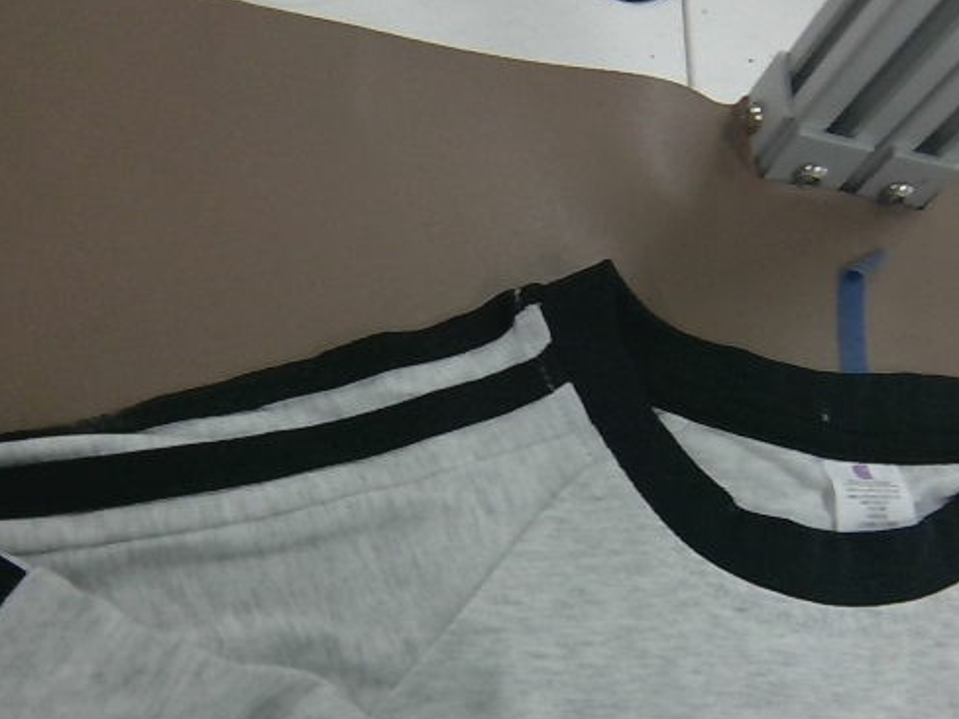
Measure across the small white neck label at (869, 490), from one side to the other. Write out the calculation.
Actual size ≈ 2.0 cm
Opposite edges: (867, 463), (872, 530)
Size in the image = √((872 - 867)² + (530 - 463)²) = 67 px
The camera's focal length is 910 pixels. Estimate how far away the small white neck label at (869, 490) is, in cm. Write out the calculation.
Distance = focal length · actual size / size in the image = 910 · 2.0 / 67 = 27.2 cm
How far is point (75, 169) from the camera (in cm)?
23.4
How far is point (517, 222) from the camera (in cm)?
26.7
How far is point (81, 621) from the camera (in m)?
0.192
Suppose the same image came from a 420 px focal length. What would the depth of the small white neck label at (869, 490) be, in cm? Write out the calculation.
Distance = focal length · actual size / size in the image = 420 · 2.0 / 67 = 12.5 cm
